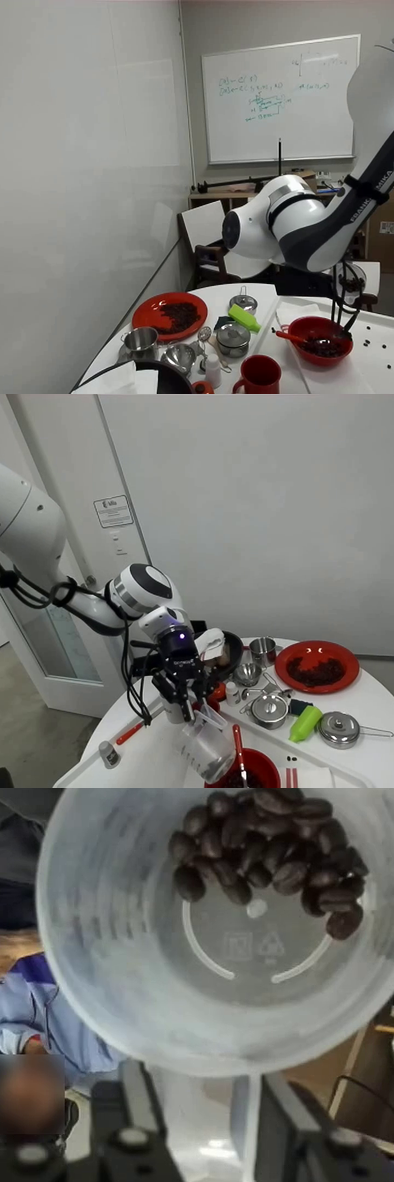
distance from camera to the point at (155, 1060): 16.1 cm
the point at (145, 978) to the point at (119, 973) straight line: 0.8 cm
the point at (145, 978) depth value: 18.0 cm
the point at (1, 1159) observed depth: 11.6 cm
